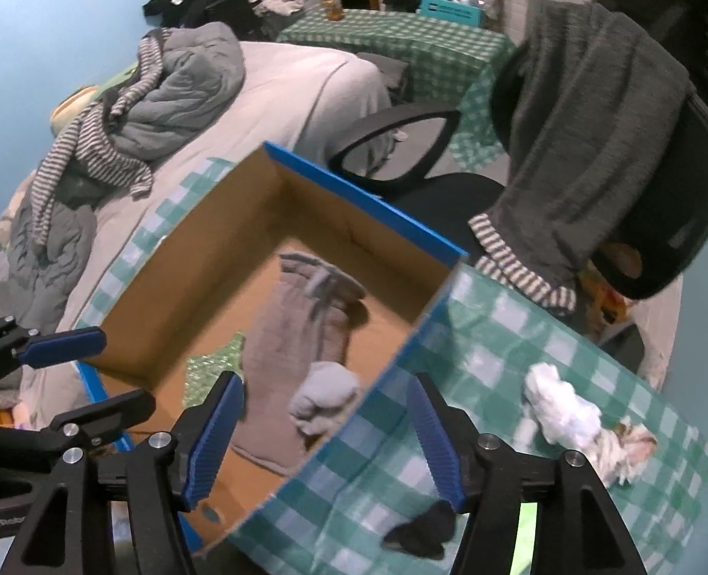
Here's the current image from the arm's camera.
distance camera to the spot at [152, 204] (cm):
80
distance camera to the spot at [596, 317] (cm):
64
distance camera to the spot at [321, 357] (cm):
28
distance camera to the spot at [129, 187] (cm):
86
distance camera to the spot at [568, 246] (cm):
47
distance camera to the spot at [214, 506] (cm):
22
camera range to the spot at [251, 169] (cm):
29
